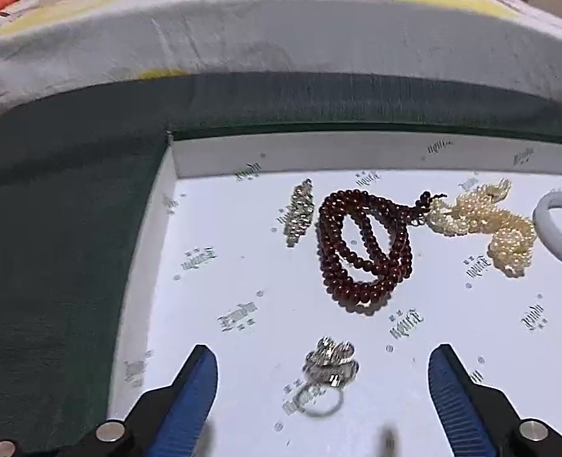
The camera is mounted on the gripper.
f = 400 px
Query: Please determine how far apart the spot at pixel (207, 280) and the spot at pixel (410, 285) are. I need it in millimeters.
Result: 101
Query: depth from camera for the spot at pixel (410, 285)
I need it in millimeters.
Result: 189
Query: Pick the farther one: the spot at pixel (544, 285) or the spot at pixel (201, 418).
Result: spot at pixel (544, 285)
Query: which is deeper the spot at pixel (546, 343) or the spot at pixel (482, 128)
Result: spot at pixel (482, 128)
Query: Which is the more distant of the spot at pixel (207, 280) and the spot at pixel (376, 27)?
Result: spot at pixel (376, 27)
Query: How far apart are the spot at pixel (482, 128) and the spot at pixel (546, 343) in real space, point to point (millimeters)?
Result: 152
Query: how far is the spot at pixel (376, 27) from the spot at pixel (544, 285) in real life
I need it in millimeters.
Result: 341
